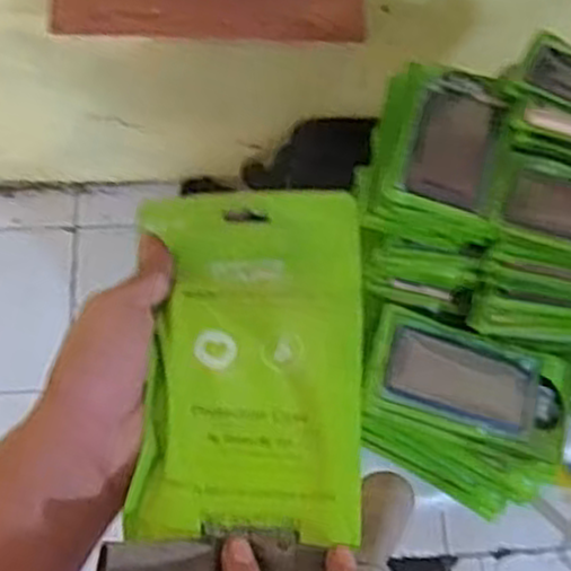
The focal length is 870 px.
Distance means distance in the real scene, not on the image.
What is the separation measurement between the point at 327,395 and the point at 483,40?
0.990 meters

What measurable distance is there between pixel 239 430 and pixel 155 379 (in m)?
0.044

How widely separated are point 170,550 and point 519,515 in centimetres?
114.0

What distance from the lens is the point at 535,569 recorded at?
136.2cm

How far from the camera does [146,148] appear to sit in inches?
58.30

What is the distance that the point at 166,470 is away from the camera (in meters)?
0.371

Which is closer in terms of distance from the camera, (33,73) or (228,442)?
(228,442)

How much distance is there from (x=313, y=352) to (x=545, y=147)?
0.562 m

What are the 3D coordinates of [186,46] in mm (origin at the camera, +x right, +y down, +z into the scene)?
(-149, -361, 1313)

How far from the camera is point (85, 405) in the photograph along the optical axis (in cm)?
37.0

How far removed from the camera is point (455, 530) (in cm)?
137.0

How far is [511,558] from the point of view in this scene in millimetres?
1364

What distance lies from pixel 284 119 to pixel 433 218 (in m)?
0.620

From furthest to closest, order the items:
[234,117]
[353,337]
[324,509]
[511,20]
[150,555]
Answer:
1. [234,117]
2. [511,20]
3. [353,337]
4. [324,509]
5. [150,555]

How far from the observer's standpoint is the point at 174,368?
39.9 centimetres

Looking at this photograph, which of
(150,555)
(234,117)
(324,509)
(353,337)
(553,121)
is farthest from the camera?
(234,117)

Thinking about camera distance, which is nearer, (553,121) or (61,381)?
(61,381)

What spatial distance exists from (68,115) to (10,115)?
91mm

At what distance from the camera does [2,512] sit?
352 millimetres

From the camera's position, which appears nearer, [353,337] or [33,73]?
[353,337]

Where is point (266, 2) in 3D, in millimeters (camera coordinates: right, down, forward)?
(-23, -354, 1083)

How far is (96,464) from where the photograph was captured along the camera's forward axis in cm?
36.8

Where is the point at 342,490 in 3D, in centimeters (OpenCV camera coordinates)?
(2.5, 9.1, 39.0)
